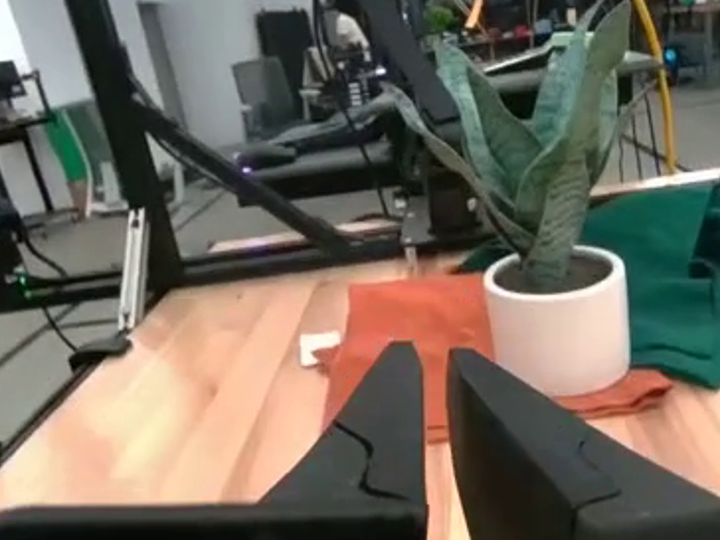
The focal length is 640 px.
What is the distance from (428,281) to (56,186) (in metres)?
4.25

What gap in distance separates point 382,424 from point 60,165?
4.67 m

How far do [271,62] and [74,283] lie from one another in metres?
3.96

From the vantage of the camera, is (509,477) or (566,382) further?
(566,382)

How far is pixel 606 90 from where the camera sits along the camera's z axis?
1.283 feet

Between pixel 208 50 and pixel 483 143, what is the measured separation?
485.1cm

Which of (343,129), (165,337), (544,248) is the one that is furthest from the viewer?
(343,129)

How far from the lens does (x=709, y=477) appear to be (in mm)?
341

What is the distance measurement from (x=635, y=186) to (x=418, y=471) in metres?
0.84

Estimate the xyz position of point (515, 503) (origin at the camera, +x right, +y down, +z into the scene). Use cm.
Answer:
(1.7, 2.5, 6.9)

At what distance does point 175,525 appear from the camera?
0.114ft

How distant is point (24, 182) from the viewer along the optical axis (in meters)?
4.19

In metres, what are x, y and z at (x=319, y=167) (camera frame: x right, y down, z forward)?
(-0.070, -0.177, 1.102)

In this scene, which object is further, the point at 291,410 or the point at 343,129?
the point at 343,129

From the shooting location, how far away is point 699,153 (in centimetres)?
360.9

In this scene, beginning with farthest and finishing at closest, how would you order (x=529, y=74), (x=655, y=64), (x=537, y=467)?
(x=529, y=74), (x=655, y=64), (x=537, y=467)

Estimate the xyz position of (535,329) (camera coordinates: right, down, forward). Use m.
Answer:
(0.115, 0.039, 0.421)

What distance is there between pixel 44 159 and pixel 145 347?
4.09 metres

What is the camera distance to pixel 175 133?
743 mm

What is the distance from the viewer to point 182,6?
473.5 centimetres

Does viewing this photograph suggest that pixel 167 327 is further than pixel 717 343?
Yes

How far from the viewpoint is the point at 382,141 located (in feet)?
3.70

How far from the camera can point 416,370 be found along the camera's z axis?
96 millimetres
